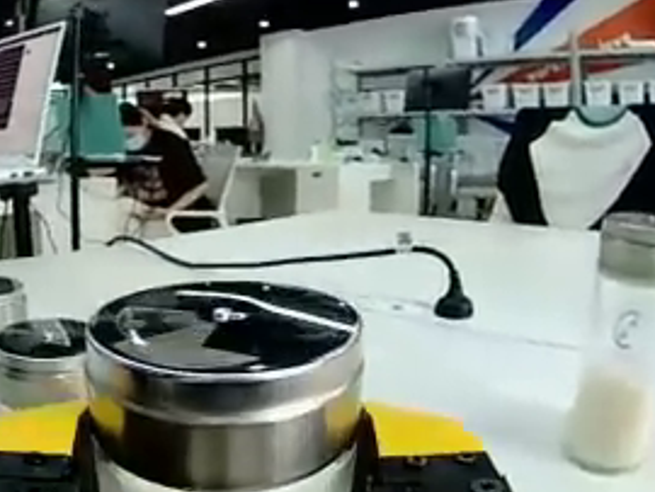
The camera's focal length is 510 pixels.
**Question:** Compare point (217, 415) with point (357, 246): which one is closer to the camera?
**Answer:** point (217, 415)

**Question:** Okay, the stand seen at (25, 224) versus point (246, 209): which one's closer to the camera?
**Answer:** stand seen at (25, 224)

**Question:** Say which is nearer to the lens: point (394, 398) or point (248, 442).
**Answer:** point (248, 442)

